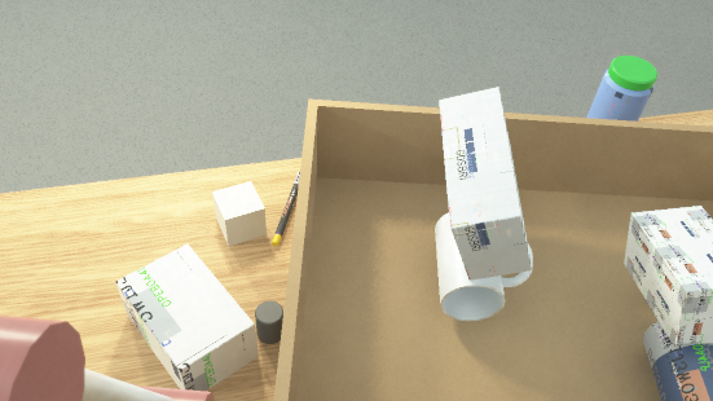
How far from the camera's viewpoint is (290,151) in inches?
74.06

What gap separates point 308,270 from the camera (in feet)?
2.43

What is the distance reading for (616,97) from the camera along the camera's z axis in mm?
826

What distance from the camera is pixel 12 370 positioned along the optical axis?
216 mm

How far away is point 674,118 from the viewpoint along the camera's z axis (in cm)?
97.6

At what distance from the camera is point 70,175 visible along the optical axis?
69.72 inches

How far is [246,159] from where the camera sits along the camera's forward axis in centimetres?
184.9

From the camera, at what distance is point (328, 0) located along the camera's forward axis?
2.45 m

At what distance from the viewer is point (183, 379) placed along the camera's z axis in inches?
23.51
